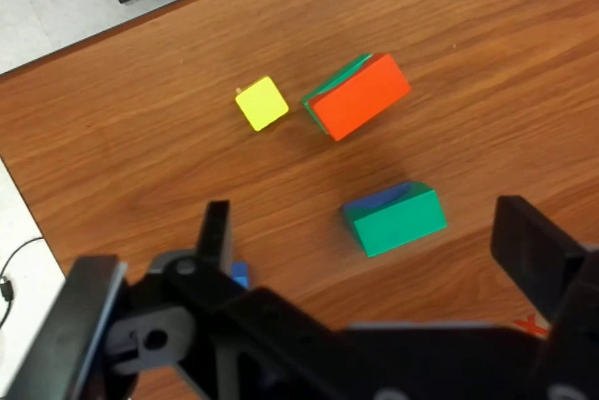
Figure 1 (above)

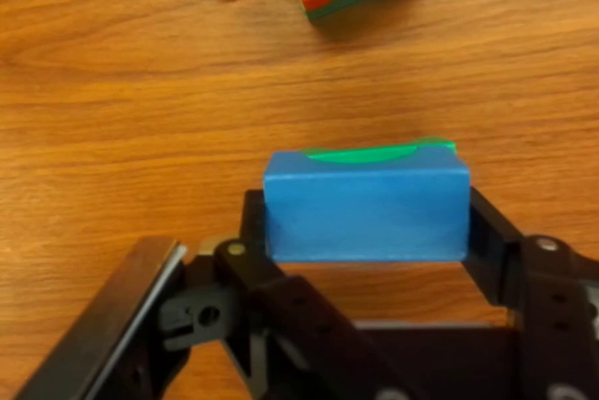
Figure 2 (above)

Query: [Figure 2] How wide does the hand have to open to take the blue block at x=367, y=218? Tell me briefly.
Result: 0.039 m, roughly.
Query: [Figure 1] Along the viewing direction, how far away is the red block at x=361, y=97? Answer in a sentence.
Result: It's 0.324 m away.
